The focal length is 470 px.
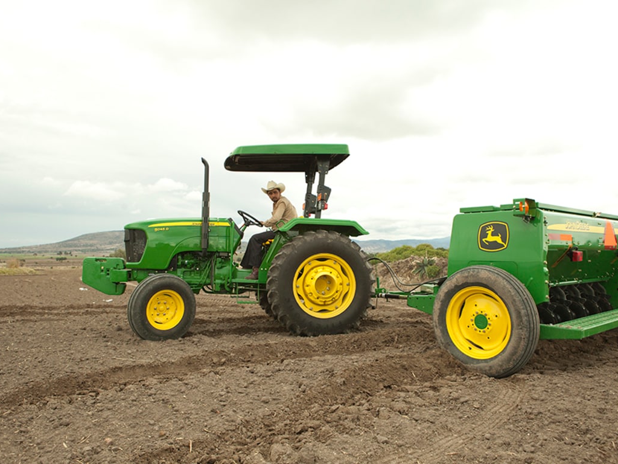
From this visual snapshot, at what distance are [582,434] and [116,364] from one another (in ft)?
12.6

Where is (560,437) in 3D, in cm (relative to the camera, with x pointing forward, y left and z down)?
(284, -151, 123)

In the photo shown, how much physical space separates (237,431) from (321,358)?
1741 millimetres

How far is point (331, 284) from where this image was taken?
20.0 ft

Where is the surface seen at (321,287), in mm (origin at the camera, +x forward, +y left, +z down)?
(6072, -167, 722)

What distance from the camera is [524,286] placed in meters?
4.12

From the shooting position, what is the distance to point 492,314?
4228mm

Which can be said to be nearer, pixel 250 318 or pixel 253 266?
pixel 253 266

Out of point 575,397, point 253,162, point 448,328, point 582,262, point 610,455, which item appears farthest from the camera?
point 253,162

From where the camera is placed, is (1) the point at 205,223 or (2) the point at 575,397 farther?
(1) the point at 205,223

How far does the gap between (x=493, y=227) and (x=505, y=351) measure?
48.3 inches

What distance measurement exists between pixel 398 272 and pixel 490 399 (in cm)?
1194

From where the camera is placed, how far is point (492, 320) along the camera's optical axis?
13.9ft

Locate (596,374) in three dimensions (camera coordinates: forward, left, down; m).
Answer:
(4.14, -2.52, 1.25)

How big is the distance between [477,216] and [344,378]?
2174mm

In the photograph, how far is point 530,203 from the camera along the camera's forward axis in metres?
4.29

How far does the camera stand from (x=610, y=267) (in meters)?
6.28

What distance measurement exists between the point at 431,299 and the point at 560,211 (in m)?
1.58

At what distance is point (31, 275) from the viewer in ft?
70.0

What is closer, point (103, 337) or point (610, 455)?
point (610, 455)

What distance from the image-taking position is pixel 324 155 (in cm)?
642

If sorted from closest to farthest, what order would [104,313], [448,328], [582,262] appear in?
[448,328] < [582,262] < [104,313]

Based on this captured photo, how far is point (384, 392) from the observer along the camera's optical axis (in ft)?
11.7
